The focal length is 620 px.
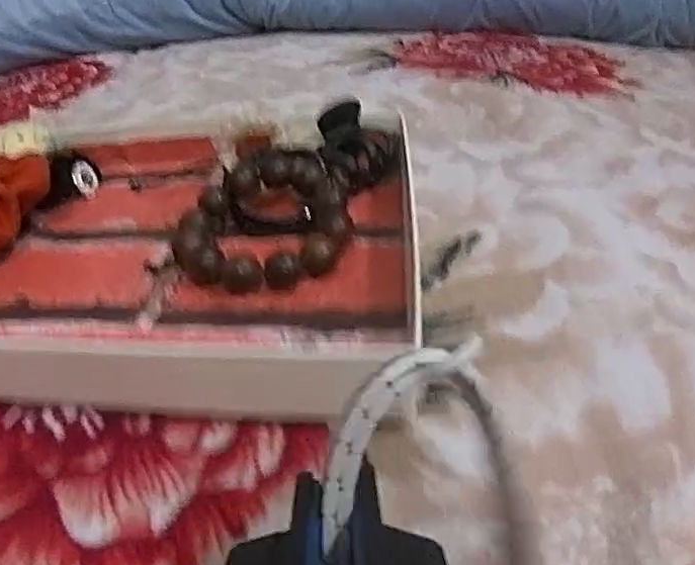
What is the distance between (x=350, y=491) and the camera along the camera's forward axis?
4.41 inches

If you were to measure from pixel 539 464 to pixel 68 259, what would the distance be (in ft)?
0.87

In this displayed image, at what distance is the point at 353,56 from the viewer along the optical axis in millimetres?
649

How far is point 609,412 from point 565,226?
0.441ft

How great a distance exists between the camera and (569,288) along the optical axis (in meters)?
0.28

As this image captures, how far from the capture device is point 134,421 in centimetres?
23.0

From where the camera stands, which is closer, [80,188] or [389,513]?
[389,513]

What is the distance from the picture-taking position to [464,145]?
16.70 inches

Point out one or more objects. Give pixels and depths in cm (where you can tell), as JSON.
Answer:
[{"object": "floral plush blanket", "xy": [684, 318], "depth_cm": 25.4}, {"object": "white watch band", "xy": [365, 414]}, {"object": "brown bead bracelet", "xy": [264, 232]}]

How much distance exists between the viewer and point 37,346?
213mm

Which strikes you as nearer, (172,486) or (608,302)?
(172,486)

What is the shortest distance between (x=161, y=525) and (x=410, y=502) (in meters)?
0.08

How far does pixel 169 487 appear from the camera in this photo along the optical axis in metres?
0.20

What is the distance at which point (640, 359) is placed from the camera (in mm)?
237

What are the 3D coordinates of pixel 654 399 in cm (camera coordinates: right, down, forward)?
(11.9, 4.4, 21.8)

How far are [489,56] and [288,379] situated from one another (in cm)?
53.6

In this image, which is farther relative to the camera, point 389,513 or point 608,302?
point 608,302

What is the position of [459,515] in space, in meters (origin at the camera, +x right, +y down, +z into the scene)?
(0.037, 0.075, 0.190)
